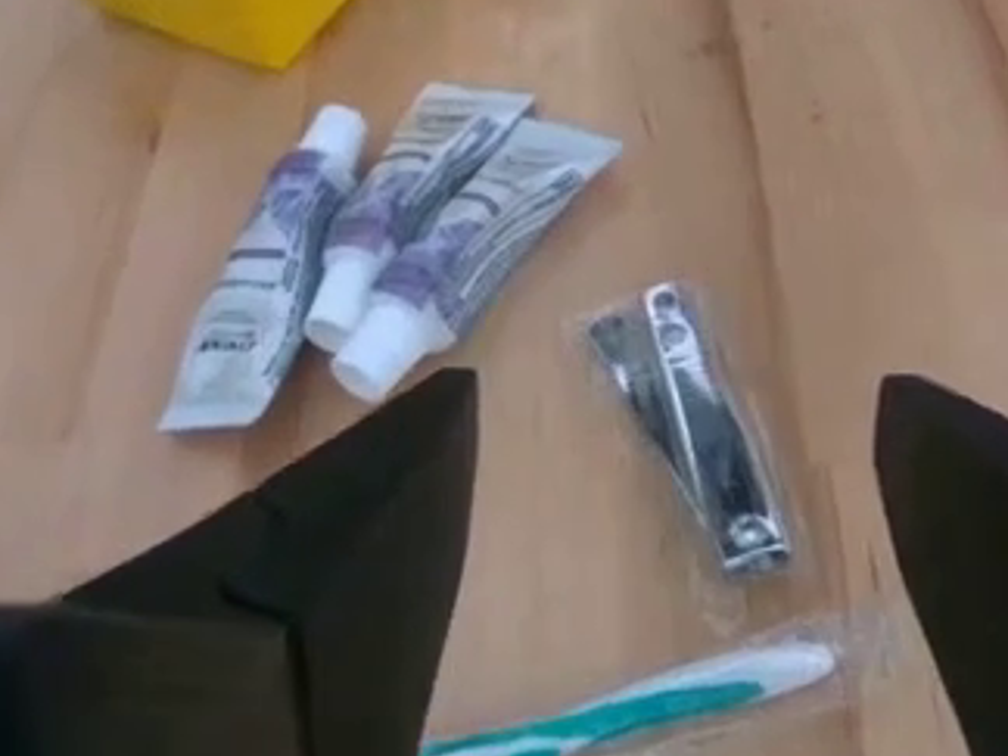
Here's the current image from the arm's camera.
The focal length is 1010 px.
Q: For someone facing the lens head-on, which arm, right or left, would have to reach across their body to touch the wrapped nail clipper?
A: right
Q: Assuming x increases rightward, does the wrapped nail clipper have a smaller x-coordinate than the image's centre pixel?
A: no
